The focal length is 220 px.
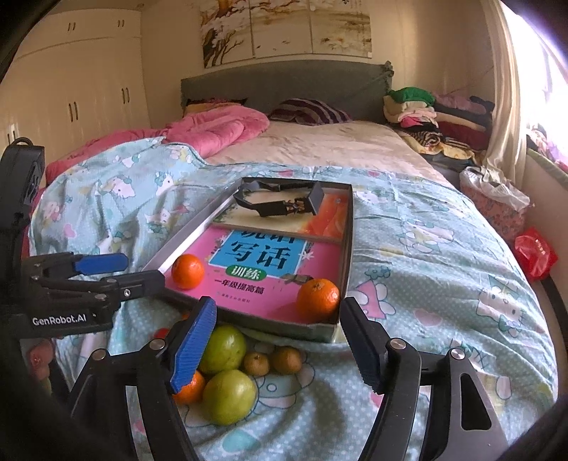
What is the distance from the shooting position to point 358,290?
0.226m

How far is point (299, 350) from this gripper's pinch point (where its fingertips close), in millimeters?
77

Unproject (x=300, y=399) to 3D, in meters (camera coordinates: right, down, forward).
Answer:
(0.016, 0.127, 0.145)

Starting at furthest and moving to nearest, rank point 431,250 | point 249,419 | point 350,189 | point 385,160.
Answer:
point 385,160 → point 350,189 → point 431,250 → point 249,419

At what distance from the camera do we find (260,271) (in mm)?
259

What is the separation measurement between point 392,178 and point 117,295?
571 millimetres

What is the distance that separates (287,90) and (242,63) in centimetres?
67.9

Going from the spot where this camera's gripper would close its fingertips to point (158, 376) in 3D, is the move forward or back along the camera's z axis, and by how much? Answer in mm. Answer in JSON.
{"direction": "back", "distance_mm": 74}

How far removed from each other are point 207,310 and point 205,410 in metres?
0.110

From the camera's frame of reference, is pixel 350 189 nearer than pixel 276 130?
Yes

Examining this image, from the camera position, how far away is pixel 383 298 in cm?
22.0

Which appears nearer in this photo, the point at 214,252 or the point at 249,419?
the point at 249,419

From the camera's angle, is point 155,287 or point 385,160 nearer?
point 155,287

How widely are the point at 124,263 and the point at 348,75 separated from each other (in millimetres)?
2178

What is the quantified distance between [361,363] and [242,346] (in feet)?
0.401

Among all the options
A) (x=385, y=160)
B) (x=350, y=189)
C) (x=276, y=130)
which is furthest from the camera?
(x=276, y=130)

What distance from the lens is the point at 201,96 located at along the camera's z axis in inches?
73.38

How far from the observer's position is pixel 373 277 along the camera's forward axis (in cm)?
23.3

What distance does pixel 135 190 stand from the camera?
429 millimetres

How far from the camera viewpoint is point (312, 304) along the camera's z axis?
18.2cm

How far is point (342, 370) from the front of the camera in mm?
156

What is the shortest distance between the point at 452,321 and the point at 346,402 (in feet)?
0.513

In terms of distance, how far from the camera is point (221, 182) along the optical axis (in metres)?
0.504

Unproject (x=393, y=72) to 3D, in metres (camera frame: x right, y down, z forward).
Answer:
(1.031, -1.553, 1.335)

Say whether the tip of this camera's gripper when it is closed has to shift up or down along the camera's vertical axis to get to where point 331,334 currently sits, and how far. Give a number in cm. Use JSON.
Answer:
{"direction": "down", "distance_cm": 3.7}

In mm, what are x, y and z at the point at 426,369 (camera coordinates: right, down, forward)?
(57, 49, 61)

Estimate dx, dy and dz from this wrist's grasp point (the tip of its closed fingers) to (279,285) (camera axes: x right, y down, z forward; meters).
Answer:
(-0.002, 0.011, 0.109)
